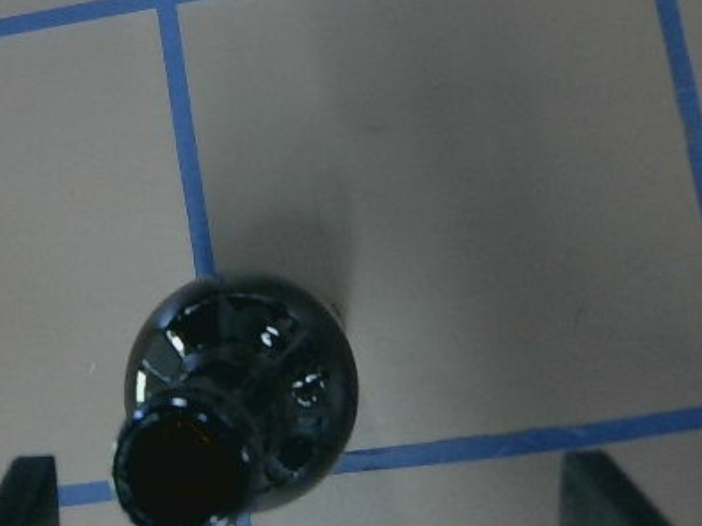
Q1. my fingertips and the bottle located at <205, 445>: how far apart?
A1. 27 mm

